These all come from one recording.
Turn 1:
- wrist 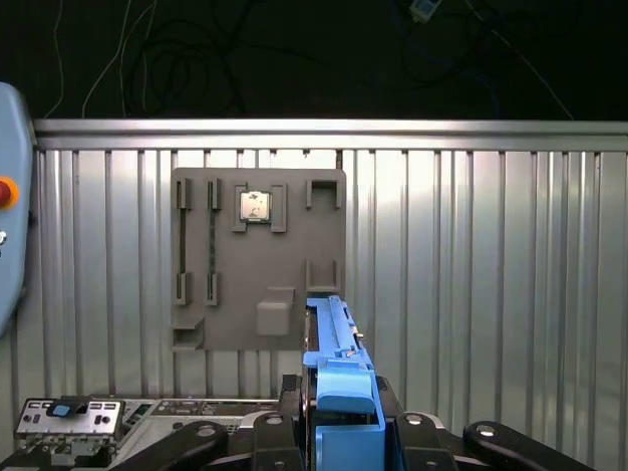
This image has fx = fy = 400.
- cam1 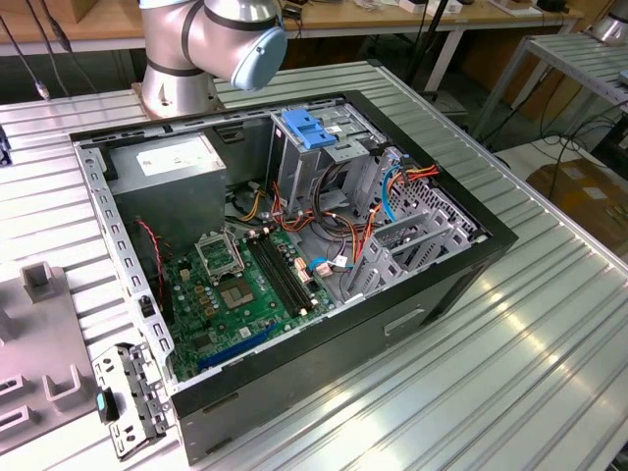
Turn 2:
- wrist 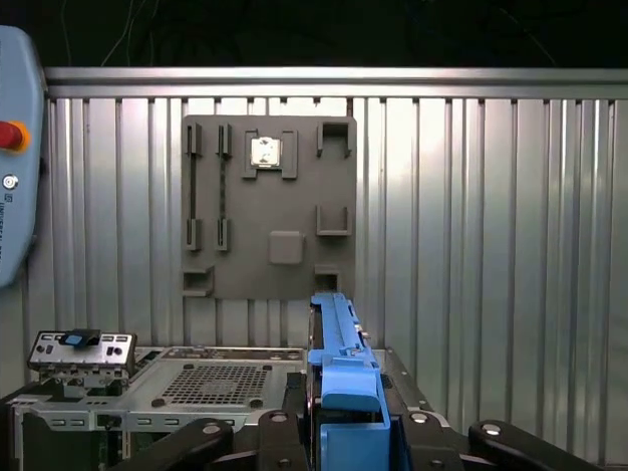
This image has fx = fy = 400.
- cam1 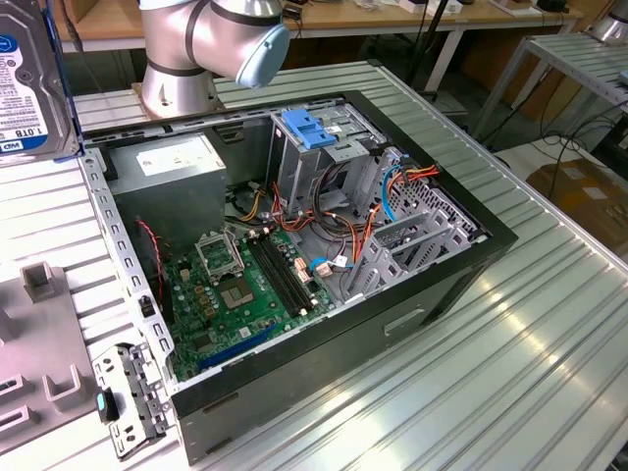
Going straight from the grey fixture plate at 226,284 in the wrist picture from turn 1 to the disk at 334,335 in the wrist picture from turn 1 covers 0.31 m.
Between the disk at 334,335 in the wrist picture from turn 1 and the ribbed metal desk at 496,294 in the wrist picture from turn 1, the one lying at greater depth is the ribbed metal desk.
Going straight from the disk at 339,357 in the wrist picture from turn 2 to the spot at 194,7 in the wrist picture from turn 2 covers 1.43 m.
